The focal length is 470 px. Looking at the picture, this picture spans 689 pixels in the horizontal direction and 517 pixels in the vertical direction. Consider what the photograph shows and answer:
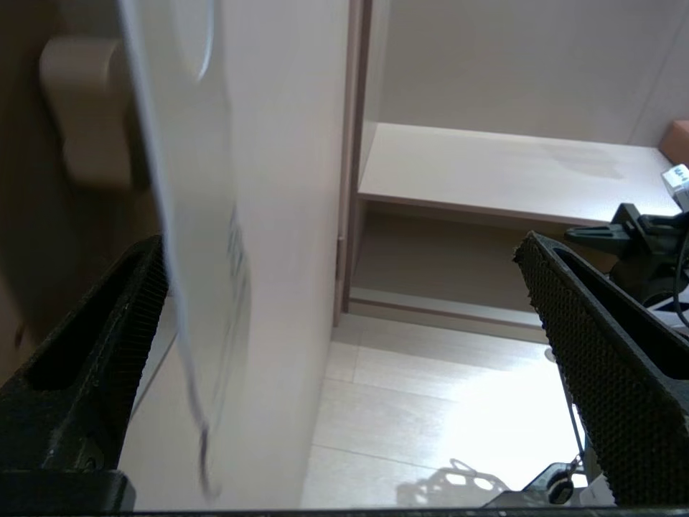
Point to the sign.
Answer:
(191, 180)

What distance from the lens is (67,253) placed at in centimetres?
11.7

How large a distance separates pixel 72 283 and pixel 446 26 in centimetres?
144.0

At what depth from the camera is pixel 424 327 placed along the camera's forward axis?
138.1 centimetres

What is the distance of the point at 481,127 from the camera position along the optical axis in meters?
1.50

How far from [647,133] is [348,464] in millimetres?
1231

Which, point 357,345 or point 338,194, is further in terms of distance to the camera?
point 357,345

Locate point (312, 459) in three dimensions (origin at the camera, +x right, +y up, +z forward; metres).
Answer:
(-0.074, -0.454, 1.046)

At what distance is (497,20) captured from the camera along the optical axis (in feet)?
4.29

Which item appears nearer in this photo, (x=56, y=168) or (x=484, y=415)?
(x=56, y=168)

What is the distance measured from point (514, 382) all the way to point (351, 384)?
421 mm

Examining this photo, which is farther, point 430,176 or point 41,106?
point 430,176

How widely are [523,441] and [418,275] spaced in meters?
0.57

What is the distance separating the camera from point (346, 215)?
1.17 metres

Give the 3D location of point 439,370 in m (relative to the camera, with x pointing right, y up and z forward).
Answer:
(0.247, -0.295, 1.261)

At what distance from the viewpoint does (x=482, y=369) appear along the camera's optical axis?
49.92 inches

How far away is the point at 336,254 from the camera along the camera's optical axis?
1.19 m

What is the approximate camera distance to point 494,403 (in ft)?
3.90
